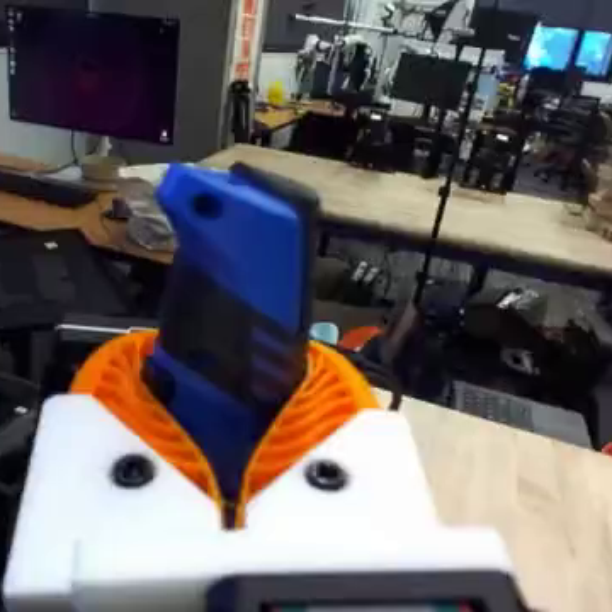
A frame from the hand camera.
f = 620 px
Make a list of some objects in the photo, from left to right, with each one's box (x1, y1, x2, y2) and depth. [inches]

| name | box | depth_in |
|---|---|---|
| black computer monitor | [7, 5, 180, 144] | 71.1 |
| black office chair | [287, 112, 359, 162] | 164.7 |
| black computer monitor | [389, 53, 473, 109] | 165.7 |
| silver laptop | [452, 381, 592, 449] | 41.3 |
| black computer monitor | [524, 24, 580, 70] | 214.6 |
| black computer monitor | [529, 68, 566, 95] | 218.0 |
| black office chair | [534, 100, 610, 190] | 198.7 |

